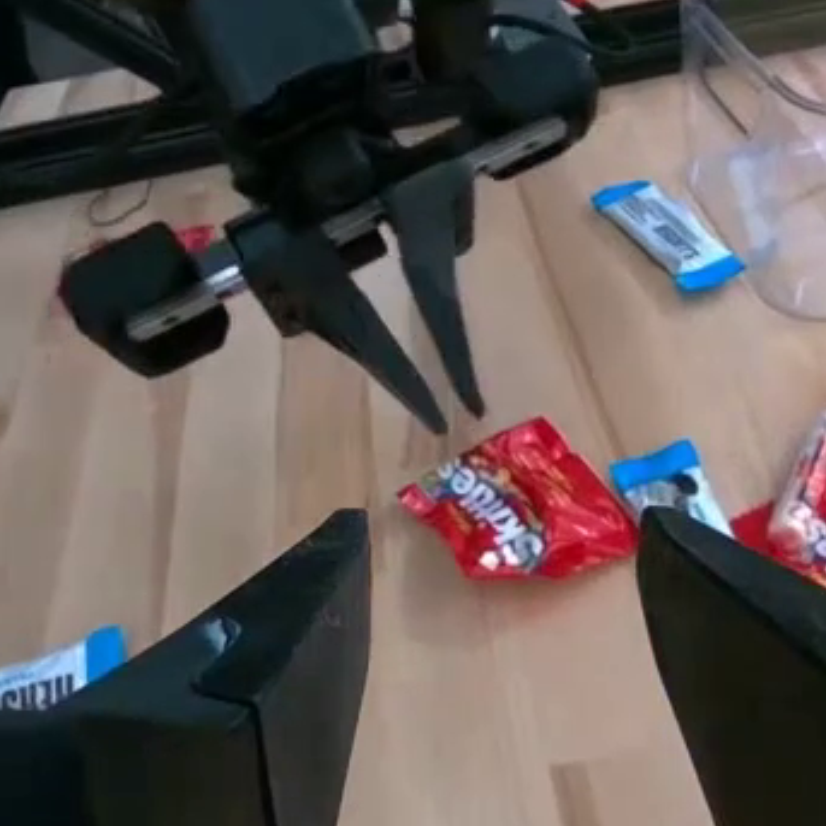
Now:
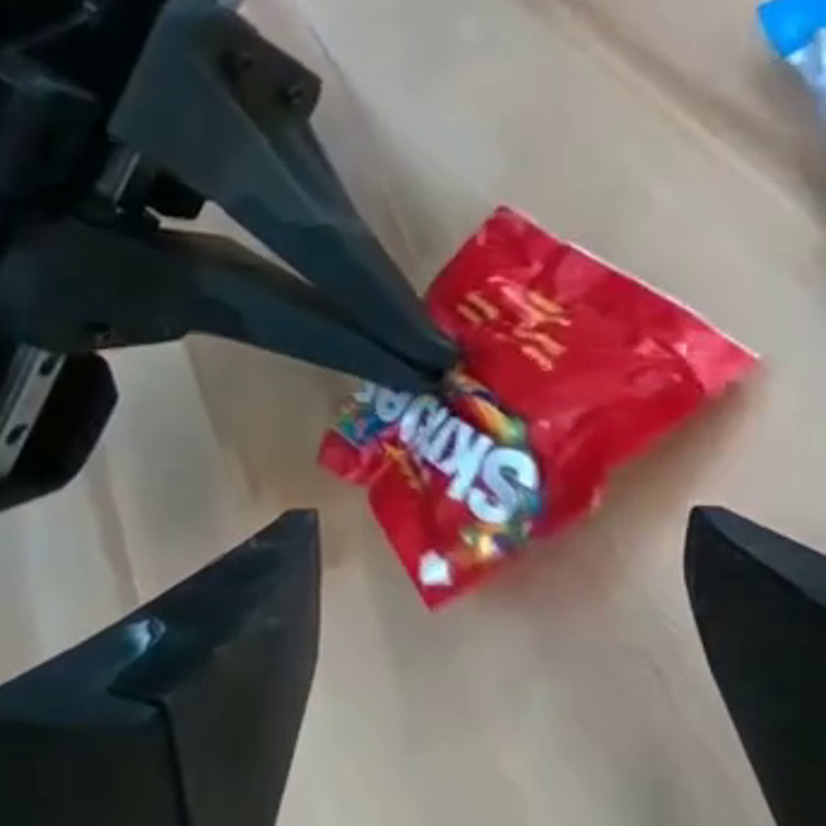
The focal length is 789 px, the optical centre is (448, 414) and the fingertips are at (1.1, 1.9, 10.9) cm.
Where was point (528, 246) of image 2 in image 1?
[553, 442]
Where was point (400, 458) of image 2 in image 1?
[455, 512]
